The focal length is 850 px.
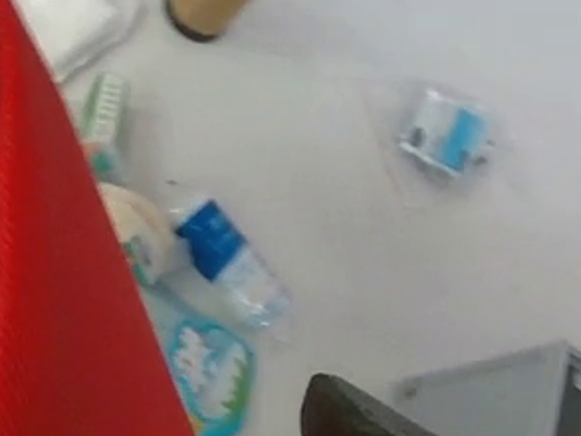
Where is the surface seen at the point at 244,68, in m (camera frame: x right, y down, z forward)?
(-0.032, -0.095, 0.562)

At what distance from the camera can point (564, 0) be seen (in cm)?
76.6

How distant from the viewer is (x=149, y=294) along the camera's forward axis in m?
0.458

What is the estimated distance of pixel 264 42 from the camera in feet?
1.896

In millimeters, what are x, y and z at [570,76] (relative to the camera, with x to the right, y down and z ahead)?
(208, -107, 738)

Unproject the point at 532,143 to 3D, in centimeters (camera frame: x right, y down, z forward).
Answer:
(17.0, -5.2, 68.8)

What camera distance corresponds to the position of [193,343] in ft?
1.497

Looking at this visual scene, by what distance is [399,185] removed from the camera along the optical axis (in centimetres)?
60.1

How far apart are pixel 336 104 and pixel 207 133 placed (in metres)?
0.106

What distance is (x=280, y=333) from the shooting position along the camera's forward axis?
50.9 centimetres

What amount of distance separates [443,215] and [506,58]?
15.7 cm

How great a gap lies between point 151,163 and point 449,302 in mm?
221

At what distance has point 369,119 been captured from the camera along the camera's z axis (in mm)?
606

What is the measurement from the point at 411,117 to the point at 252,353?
22.8 cm

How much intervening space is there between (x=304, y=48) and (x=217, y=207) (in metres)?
0.163

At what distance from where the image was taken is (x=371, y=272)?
56.3 centimetres

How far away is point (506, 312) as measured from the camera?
0.617 m
